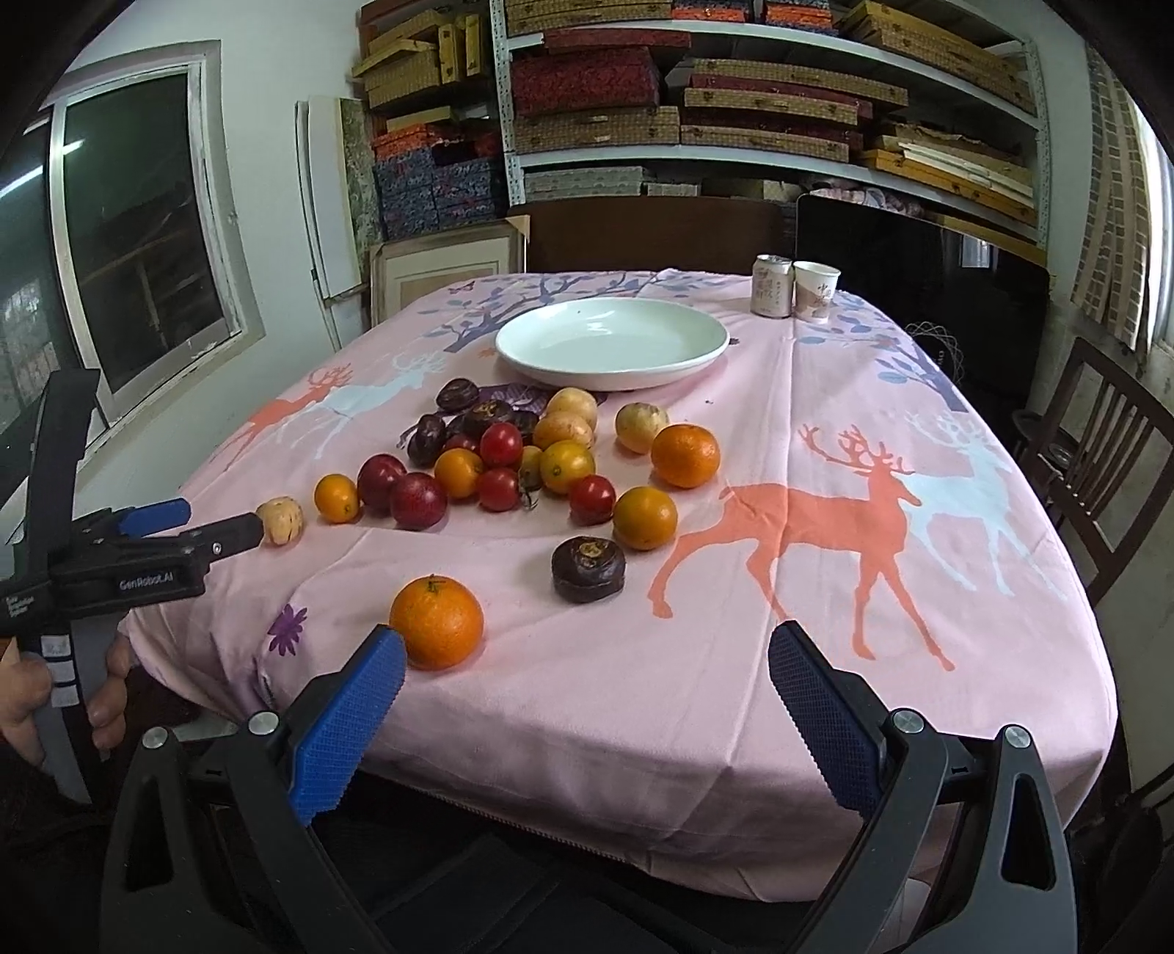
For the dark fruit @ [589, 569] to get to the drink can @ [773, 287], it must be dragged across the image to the right.
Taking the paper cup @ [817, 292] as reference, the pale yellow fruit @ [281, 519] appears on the left side in the photo.
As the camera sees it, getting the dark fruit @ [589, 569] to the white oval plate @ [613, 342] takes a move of 2.8 cm right, 22.3 cm up and 28.4 cm forward.
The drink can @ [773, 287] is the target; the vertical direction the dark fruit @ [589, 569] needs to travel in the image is up.
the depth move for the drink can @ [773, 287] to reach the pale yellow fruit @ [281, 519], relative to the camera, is closer
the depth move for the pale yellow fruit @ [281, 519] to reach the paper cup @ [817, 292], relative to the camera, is farther
